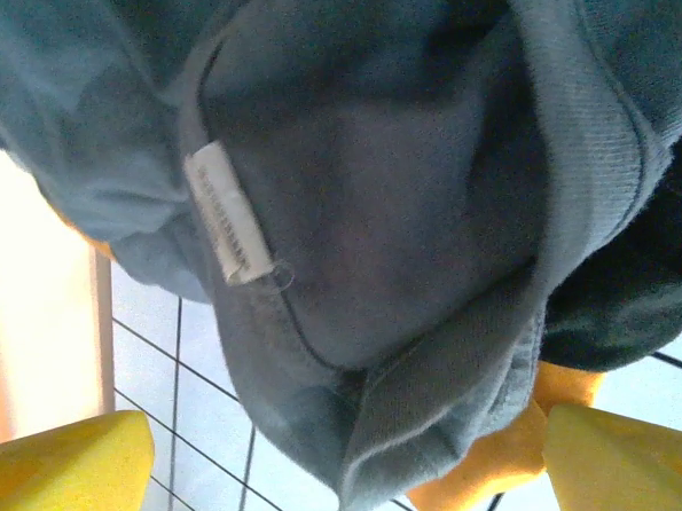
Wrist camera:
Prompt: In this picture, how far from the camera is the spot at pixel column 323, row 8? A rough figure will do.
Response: Maybe 0.08 metres.

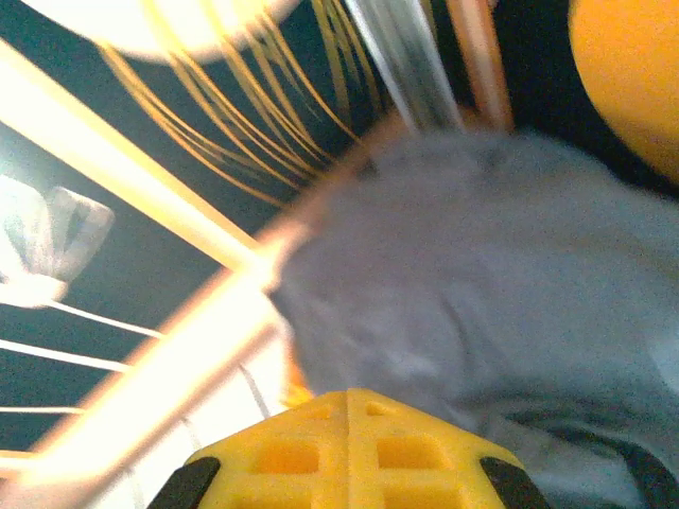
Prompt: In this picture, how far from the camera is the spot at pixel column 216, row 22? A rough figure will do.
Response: Maybe 0.31 metres.

